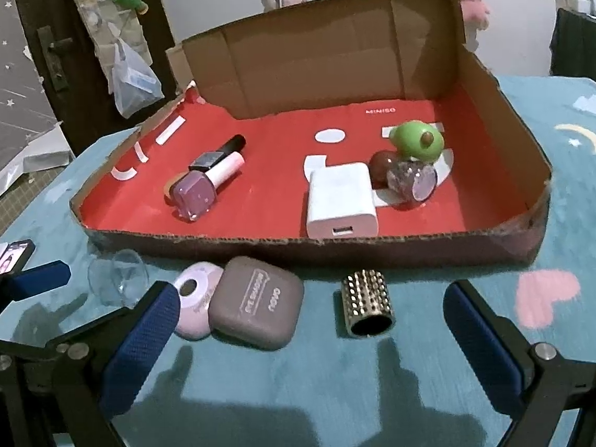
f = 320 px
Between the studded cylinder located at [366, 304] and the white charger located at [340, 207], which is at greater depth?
I think the white charger.
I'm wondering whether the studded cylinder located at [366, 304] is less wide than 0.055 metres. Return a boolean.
true
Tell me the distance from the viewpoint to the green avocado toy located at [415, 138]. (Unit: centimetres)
The green avocado toy located at [415, 138] sits about 23.5 centimetres away.
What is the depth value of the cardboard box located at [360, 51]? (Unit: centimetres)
Roughly 35.0 centimetres from the viewpoint.
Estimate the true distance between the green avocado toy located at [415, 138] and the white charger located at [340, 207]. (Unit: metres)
roughly 0.085 metres
